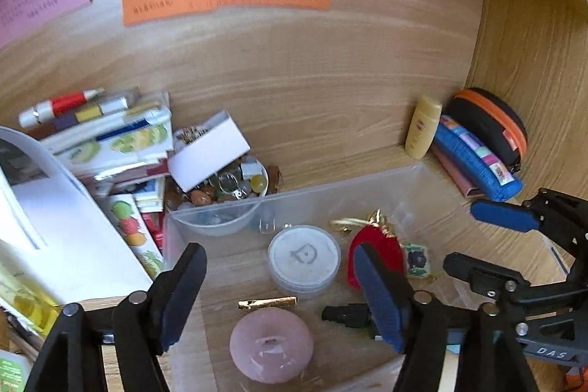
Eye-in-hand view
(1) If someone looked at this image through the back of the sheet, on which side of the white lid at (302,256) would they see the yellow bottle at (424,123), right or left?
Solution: Left.
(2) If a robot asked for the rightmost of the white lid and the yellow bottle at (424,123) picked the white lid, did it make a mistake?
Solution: Yes.
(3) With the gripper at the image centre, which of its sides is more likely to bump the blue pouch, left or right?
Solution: Right.
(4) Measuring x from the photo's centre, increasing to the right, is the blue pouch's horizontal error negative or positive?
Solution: Positive.
